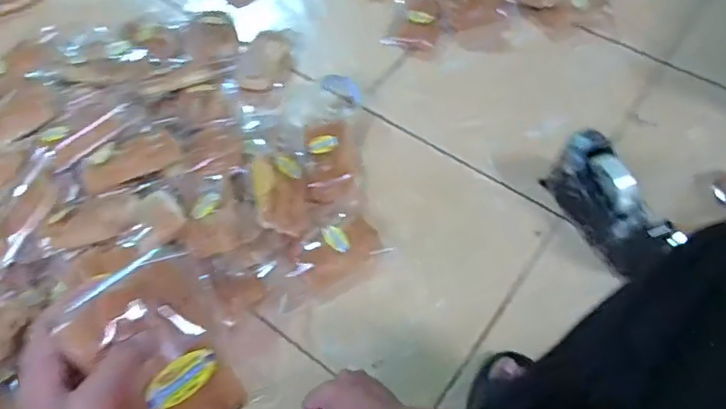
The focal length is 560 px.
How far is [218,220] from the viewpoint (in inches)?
31.60

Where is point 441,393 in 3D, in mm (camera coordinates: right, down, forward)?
(105, 254, 754)

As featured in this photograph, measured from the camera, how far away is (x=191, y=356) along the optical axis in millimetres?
378

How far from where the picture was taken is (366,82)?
1118 mm

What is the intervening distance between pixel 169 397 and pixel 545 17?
3.339 feet

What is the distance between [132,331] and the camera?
0.372 metres

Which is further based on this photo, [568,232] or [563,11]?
[563,11]

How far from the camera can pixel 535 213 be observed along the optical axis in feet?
2.899

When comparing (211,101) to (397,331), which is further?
(211,101)

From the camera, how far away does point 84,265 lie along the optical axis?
76.9 cm

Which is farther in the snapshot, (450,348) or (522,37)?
(522,37)

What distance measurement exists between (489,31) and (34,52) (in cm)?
91.2

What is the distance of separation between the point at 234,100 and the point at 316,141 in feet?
0.664

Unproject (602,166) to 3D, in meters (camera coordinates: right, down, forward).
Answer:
(0.347, -0.055, 0.811)

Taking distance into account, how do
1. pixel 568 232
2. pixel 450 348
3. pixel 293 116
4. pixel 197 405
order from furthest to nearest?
pixel 293 116 > pixel 568 232 > pixel 450 348 > pixel 197 405

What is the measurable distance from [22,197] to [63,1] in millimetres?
646

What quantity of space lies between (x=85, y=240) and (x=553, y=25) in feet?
3.003

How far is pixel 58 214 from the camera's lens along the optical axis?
0.817 m

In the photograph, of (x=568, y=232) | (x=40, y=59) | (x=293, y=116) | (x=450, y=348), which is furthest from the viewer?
(x=40, y=59)

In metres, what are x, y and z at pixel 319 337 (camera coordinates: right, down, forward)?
(-0.062, 0.190, 0.799)

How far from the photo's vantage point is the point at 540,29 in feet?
3.649

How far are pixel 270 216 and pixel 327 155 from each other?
13.2 centimetres

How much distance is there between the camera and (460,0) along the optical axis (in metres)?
1.108
